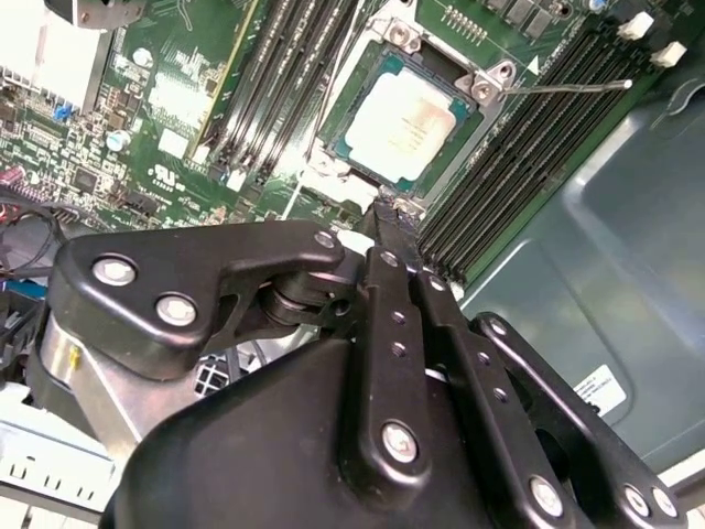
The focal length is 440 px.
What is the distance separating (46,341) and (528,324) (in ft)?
0.63

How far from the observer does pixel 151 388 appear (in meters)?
0.07

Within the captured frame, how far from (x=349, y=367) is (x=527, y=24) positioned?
0.587 ft

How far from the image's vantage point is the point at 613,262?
0.18 meters

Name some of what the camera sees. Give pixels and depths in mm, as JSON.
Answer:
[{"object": "cpu", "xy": [410, 120], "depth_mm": 207}, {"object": "thin metal lever", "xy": [573, 87], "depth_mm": 157}]

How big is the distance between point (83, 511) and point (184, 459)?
28.4 cm

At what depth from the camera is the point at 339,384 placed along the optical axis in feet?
0.26

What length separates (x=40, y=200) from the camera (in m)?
0.24

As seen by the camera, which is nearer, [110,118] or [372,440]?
[372,440]

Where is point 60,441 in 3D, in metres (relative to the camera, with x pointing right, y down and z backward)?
(-0.156, 0.096, -0.233)

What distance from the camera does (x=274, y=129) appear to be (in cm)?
21.7

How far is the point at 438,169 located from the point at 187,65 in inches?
5.21

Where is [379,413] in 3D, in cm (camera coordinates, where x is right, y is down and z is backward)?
(0.4, 2.3, -6.5)

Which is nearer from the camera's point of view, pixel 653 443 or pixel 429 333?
pixel 429 333

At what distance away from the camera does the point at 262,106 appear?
210mm

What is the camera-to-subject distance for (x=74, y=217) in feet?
0.82

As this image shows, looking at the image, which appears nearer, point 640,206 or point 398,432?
point 398,432

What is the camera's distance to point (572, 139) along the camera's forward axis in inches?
8.42
